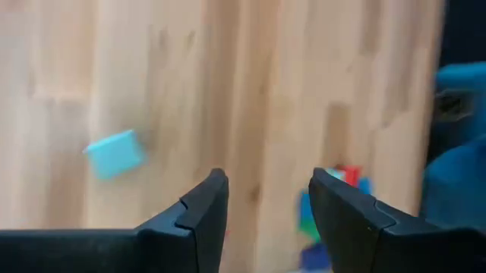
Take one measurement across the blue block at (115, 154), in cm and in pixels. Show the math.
Actual span ≈ 3.2 cm
Edges: (108, 138), (123, 172)
Span in pixels = √((123 − 108)² + (172 − 138)²) = 37 px
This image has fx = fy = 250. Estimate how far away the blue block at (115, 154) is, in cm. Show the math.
Distance from the camera = focal length × actual span / span in pixels = 250 × 3.2 / 37 = 21.6 cm
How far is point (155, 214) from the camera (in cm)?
23.9
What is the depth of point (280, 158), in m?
0.300
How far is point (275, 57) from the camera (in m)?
0.284
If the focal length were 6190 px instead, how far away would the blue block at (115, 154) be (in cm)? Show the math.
Distance from the camera = focal length × actual span / span in pixels = 6190 × 3.2 / 37 = 535.4 cm
